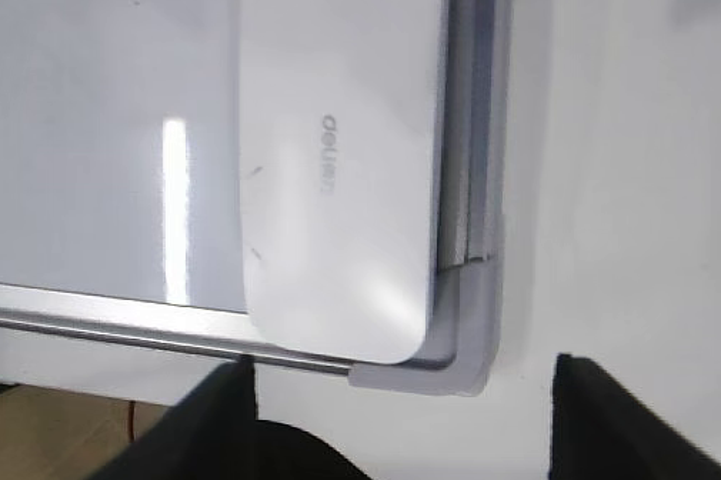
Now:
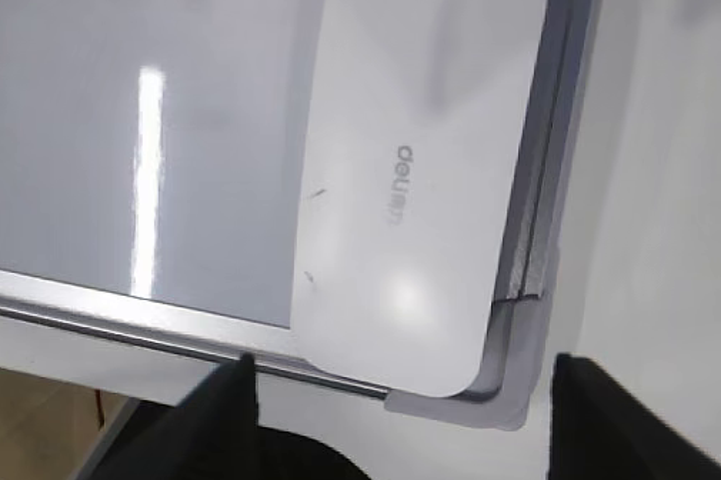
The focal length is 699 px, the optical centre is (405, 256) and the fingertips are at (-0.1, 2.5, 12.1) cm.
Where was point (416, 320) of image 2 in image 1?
[361, 290]
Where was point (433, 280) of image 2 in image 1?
[372, 248]
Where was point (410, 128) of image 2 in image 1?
[329, 98]
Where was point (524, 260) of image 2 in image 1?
[465, 224]
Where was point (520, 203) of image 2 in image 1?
[455, 168]
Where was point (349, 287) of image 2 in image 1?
[294, 262]
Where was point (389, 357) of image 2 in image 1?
[340, 328]
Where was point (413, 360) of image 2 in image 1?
[362, 328]
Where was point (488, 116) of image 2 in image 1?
[401, 78]
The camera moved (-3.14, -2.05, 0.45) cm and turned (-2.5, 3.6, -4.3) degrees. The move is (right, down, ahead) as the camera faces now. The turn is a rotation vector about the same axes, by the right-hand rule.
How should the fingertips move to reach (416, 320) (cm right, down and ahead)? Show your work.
Same point in image 1: (361, 290)
Lens distortion: small
With the camera's turn undone = (361, 290) rotated by (2.5, -3.6, 4.3) degrees = (315, 255)
Shift in x = 315 − 416 = -101 px
Pixels from centre = 315 − 405 = -90 px
Depth = (focal length × move right − pixels from centre × move ahead) ÷ shift = (699 × (-3.14) − (-90) × 0.45) ÷ (-101) = (-2194.86 − (-40.5)) ÷ (-101) = -2154.36 ÷ (-101) = 21.3 cm
Right of the camera = (x − centre x) × depth ÷ focal length = (416 − 405) × 21.3 ÷ 699 = 0.3 cm
Down from the camera = (y − centre y) × depth ÷ focal length = (320 − 256) × 21.3 ÷ 699 = 2.0 cm
From the fingertips = (right, down, depth) − fingertips = (0.3, 2.0, 21.3) − (-0.1, 2.5, 12.1) = (0.4, -0.5, 9.2) cm
Would closing now pinch that exact spot? no
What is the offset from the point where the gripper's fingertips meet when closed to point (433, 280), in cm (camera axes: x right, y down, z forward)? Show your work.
Same point in image 1: (372, 248)
Lens distortion: small
With the camera's turn undone = (372, 248) rotated by (2.5, -3.6, 4.3) degrees = (330, 213)
Shift in x = 330 − 433 = -103 px
Pixels from centre = 330 − 405 = -75 px
Depth = (focal length × move right − pixels from centre × move ahead) ÷ shift = (699 × (-3.14) − (-75) × 0.45) ÷ (-103) = (-2194.86 − (-33.75)) ÷ (-103) = -2161.11 ÷ (-103) = 21.0 cm
Right of the camera = (x − centre x) × depth ÷ focal length = (433 − 405) × 21.0 ÷ 699 = 0.8 cm
Down from the camera = (y − centre y) × depth ÷ focal length = (280 − 256) × 21.0 ÷ 699 = 0.7 cm
From the fingertips = (right, down, depth) − fingertips = (0.8, 0.7, 21.0) − (-0.1, 2.5, 12.1) = (0.9, -1.8, 8.9) cm
Would closing now pinch that exact spot? no
